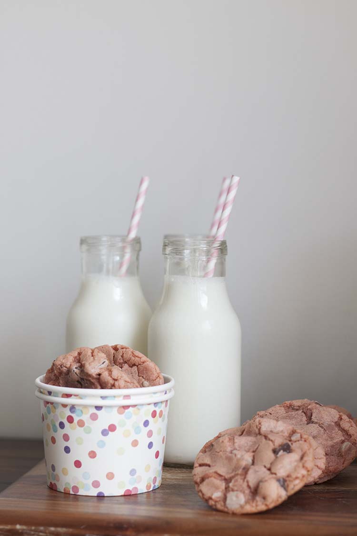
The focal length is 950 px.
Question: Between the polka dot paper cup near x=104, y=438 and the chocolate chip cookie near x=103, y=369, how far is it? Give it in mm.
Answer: 40 millimeters

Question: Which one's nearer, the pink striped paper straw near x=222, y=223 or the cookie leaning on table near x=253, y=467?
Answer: the cookie leaning on table

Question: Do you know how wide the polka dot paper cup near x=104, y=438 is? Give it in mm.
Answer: 71 millimeters

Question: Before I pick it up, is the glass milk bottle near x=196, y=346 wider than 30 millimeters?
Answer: yes

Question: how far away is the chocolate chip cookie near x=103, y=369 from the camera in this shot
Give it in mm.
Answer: 559 millimeters

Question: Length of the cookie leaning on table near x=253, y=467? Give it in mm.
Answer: 69 millimeters

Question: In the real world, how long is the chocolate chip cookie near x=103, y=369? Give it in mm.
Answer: 66 millimeters

